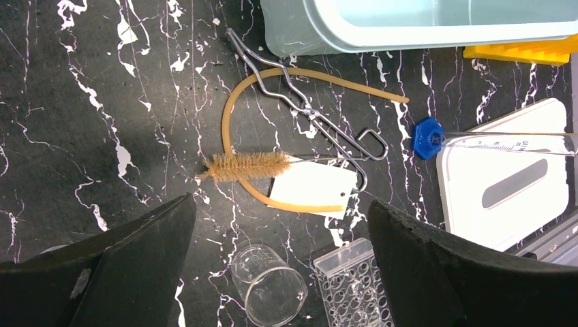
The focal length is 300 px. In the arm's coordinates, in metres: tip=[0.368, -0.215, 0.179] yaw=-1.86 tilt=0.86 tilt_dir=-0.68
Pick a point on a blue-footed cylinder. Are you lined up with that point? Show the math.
Blue-footed cylinder: at (429, 137)
Where the gripper would land if lowered vertically: (222, 171)
Offset right in the picture ≈ 0.276 m
Offset up in the picture ≈ 0.031 m
Picture right, in the arm's axes = (cos(yaw), sin(yaw)) = (cos(-1.86), sin(-1.86)) = (-0.285, -0.958)
Picture up, in the arm's axes = (-sin(yaw), cos(yaw)) = (0.958, -0.285)
Move = offset right · picture right + offset up · picture up = 0.276 · (-0.285, -0.958) + 0.031 · (0.958, -0.285) = (-0.049, -0.273) m
Target = tip + move = (0.368, -0.215) + (-0.049, -0.273) = (0.319, -0.488) m
Length of the move = √((-0.049)² + (-0.273)²) = 0.277 m
Lined up (within 0.02 m)? 0.277 ≥ 0.02, so no
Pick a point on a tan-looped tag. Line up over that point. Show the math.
Tan-looped tag: at (314, 187)
Where the gripper would land if lowered vertically: (222, 171)
Offset right in the picture ≈ 0.108 m
Offset up in the picture ≈ -0.025 m
Picture right, in the arm's axes = (cos(yaw), sin(yaw)) = (cos(-1.86), sin(-1.86)) = (-0.285, -0.958)
Picture up, in the arm's axes = (-sin(yaw), cos(yaw)) = (0.958, -0.285)
Move = offset right · picture right + offset up · picture up = 0.108 · (-0.285, -0.958) + (-0.025) · (0.958, -0.285) = (-0.055, -0.096) m
Target = tip + move = (0.368, -0.215) + (-0.055, -0.096) = (0.313, -0.311) m
Length of the move = √((-0.055)² + (-0.096)²) = 0.111 m
Lined up to begin with (within 0.02 m)? 0.111 ≥ 0.02, so no
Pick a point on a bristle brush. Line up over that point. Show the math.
Bristle brush: at (246, 165)
Where the gripper would land if lowered vertically: (222, 171)
Offset right in the picture ≈ 0.024 m
Offset up in the picture ≈ 0.005 m
Picture right, in the arm's axes = (cos(yaw), sin(yaw)) = (cos(-1.86), sin(-1.86)) = (-0.285, -0.958)
Picture up, in the arm's axes = (-sin(yaw), cos(yaw)) = (0.958, -0.285)
Move = offset right · picture right + offset up · picture up = 0.024 · (-0.285, -0.958) + 0.005 · (0.958, -0.285) = (-0.002, -0.024) m
Target = tip + move = (0.368, -0.215) + (-0.002, -0.024) = (0.366, -0.239) m
Length of the move = √((-0.002)² + (-0.024)²) = 0.024 m
Lined up to begin with (within 0.02 m)? 0.024 ≥ 0.02, so no
